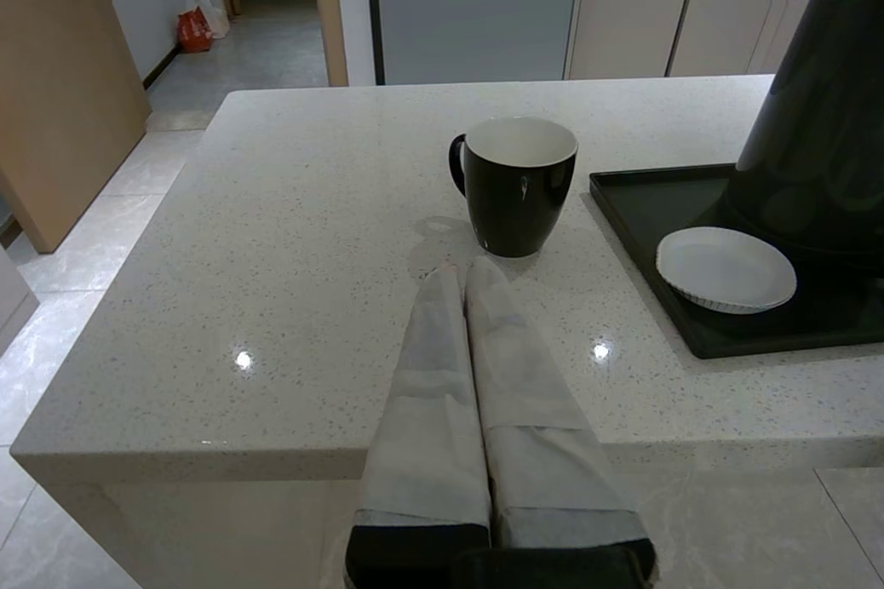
[request] Test: the black cup at pixel (514, 175) width greater than 60 mm? (yes/no)
[reply] Yes.
